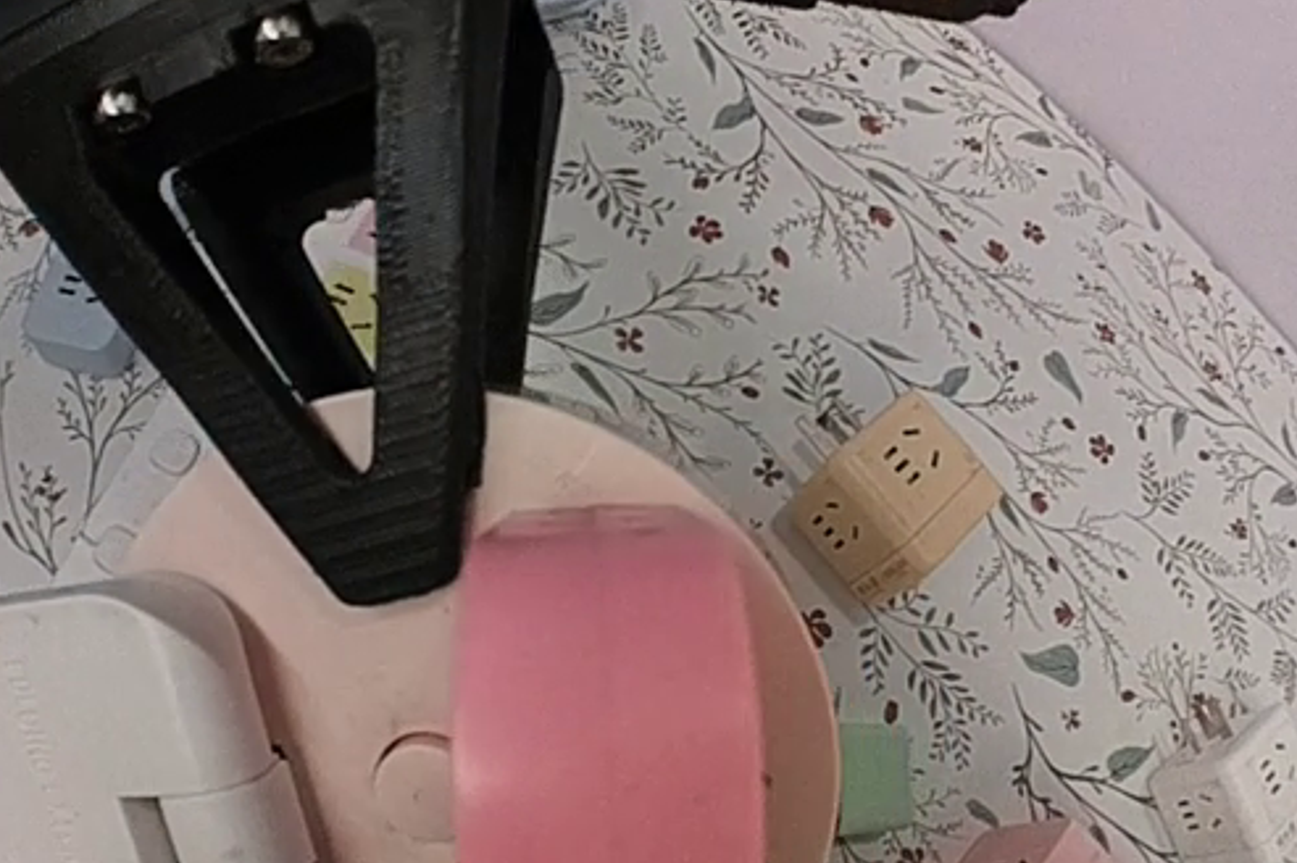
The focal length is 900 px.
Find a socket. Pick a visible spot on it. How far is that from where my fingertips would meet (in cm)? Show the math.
Where the fingertips would meet: at (611, 828), depth: about 9.3 cm
Socket: at (903, 490), depth: about 31.1 cm
Ahead = object depth - fingertip depth = 31.1 - 9.3 = 21.8 cm
Right of the fingertips: about 10.9 cm
Down from the fingertips: about -0.8 cm
Straight-line distance = sqrt(ahead^2 + right^2 + down^2) = sqrt(21.8^2 + 10.9^2 + (-0.8)^2) = 24.4 cm
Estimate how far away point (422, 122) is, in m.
0.088
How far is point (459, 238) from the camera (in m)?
0.092
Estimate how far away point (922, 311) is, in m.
0.434
